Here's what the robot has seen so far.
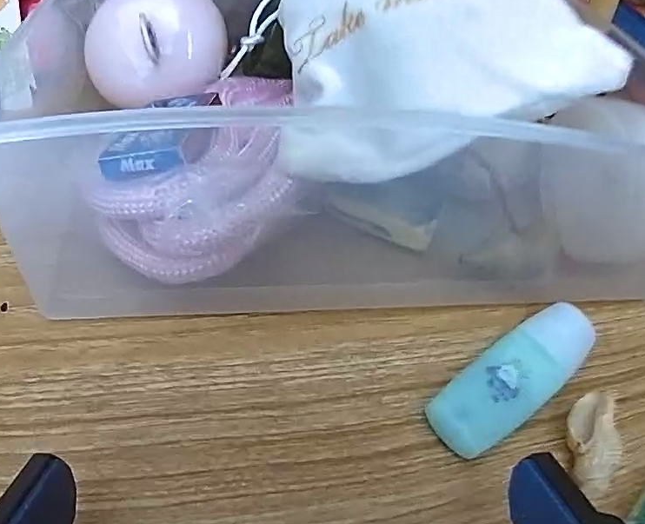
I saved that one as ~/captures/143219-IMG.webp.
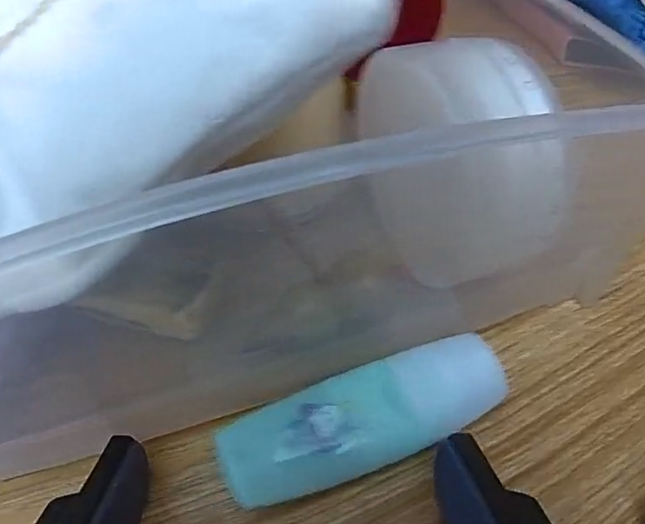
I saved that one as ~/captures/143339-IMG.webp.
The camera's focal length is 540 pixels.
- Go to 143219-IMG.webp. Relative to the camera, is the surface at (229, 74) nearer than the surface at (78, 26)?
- Nope.
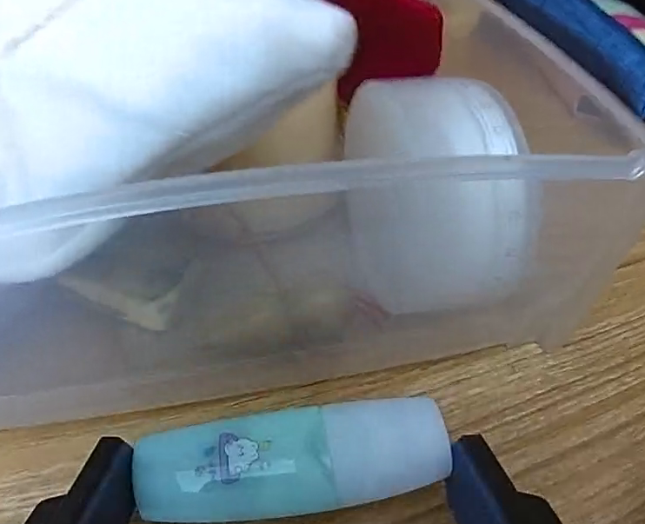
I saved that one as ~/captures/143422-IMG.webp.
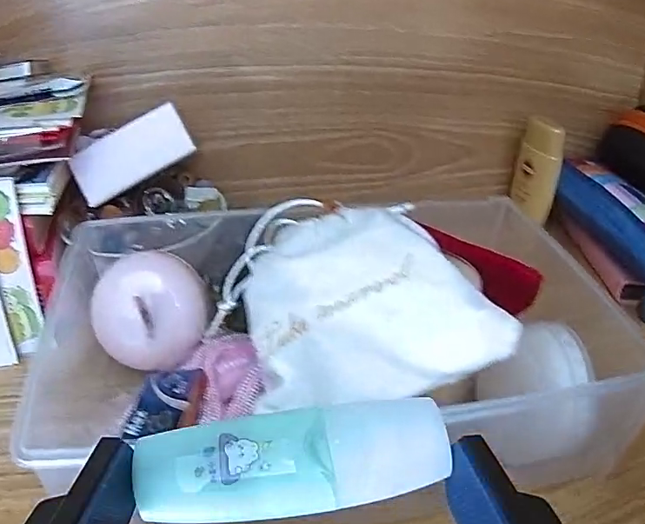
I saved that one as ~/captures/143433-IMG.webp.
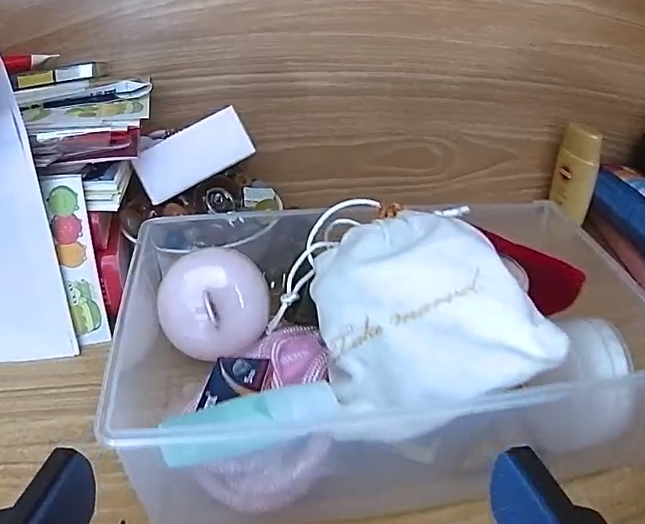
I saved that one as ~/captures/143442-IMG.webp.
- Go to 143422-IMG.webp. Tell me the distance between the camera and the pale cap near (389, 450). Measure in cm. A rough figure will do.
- 11 cm.
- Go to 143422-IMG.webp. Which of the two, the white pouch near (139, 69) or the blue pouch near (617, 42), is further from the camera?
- The blue pouch.
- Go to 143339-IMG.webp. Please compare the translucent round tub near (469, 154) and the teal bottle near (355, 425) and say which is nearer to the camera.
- The translucent round tub.
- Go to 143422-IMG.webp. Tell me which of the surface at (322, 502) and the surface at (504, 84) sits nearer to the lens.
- The surface at (322, 502).
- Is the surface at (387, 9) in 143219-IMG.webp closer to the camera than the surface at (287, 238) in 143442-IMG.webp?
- Yep.
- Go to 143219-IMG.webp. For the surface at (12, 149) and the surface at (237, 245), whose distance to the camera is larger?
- The surface at (237, 245).
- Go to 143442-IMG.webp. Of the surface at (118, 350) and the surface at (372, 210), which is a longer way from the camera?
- The surface at (372, 210).
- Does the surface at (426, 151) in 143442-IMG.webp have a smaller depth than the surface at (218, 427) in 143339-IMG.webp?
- Nope.
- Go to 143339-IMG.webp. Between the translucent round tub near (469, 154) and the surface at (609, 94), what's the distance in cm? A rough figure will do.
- 7 cm.
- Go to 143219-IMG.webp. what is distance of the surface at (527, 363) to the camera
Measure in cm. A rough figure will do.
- 15 cm.
